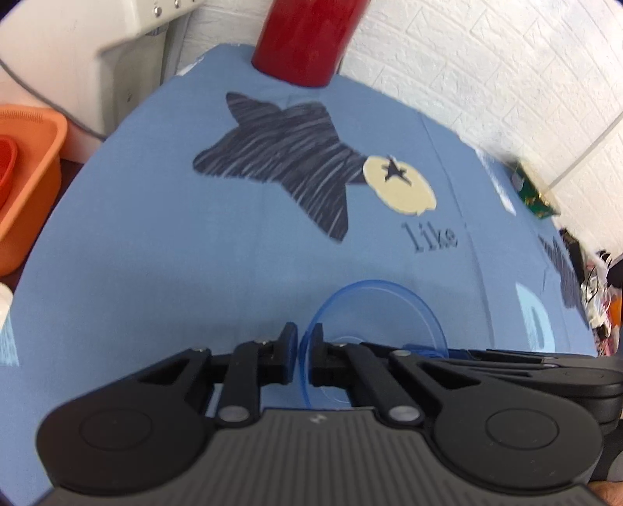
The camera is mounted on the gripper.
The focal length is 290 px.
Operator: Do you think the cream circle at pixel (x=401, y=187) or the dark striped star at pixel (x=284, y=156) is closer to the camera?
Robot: the dark striped star
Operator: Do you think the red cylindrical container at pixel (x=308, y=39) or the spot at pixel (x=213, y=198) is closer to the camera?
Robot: the spot at pixel (x=213, y=198)
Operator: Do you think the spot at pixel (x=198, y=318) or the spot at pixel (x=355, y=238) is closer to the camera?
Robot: the spot at pixel (x=198, y=318)
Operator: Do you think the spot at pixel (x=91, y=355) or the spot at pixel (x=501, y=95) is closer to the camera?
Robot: the spot at pixel (x=91, y=355)
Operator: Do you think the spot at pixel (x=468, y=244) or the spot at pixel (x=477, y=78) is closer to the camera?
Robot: the spot at pixel (x=468, y=244)
